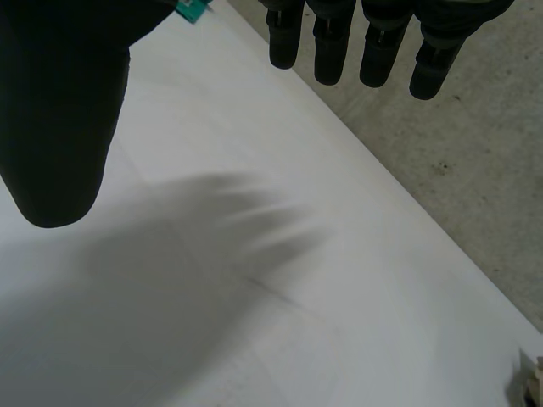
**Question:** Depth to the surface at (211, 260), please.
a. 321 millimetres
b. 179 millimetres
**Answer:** b.

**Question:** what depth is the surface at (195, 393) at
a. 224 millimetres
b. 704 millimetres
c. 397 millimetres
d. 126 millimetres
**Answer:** d.

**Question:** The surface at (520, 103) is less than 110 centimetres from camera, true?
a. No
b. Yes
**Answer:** b.

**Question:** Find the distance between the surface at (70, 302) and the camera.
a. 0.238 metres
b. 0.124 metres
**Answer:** b.

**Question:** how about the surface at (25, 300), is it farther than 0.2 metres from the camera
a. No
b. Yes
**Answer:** a.

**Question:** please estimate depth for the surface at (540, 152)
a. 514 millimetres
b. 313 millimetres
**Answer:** a.

